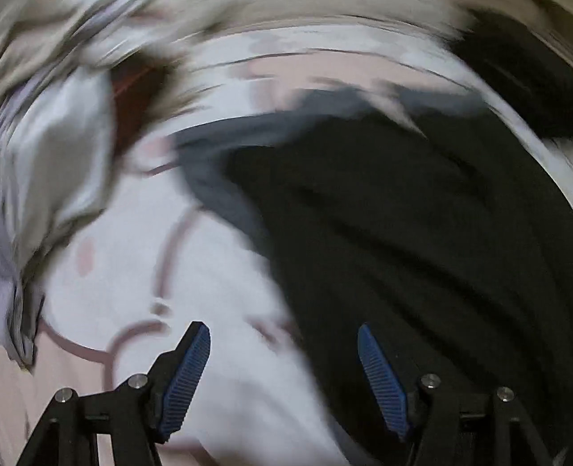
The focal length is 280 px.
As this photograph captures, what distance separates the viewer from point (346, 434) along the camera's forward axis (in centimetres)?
13.1

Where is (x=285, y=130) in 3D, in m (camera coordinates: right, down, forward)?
(-0.001, -0.108, 0.275)

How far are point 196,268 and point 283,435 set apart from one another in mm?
135

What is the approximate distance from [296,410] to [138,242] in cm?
18.6

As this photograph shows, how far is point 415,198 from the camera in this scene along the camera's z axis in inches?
8.68

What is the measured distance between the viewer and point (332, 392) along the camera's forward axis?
14.7 centimetres

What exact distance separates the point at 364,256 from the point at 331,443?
0.130 metres

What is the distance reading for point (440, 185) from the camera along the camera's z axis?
0.227m

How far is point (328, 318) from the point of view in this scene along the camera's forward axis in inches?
6.75

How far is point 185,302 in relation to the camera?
186 mm

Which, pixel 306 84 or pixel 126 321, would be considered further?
pixel 306 84

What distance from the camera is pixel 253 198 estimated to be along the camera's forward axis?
231 millimetres

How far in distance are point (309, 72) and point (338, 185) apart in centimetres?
22.0

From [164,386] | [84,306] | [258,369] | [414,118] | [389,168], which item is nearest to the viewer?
[164,386]

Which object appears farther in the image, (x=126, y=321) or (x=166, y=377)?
(x=126, y=321)

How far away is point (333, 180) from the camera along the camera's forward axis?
0.768 feet

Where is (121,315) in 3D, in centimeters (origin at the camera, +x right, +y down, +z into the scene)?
(-13.0, 6.2, 17.9)

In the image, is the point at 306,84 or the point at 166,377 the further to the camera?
the point at 306,84

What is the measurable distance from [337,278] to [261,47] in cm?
42.8

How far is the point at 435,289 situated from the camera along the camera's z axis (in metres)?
0.177

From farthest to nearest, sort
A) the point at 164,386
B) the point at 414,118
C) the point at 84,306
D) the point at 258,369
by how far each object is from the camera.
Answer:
the point at 414,118, the point at 84,306, the point at 258,369, the point at 164,386

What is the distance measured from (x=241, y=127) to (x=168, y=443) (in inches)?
11.76

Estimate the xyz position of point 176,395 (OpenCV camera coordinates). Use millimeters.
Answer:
(-35, 51, 72)
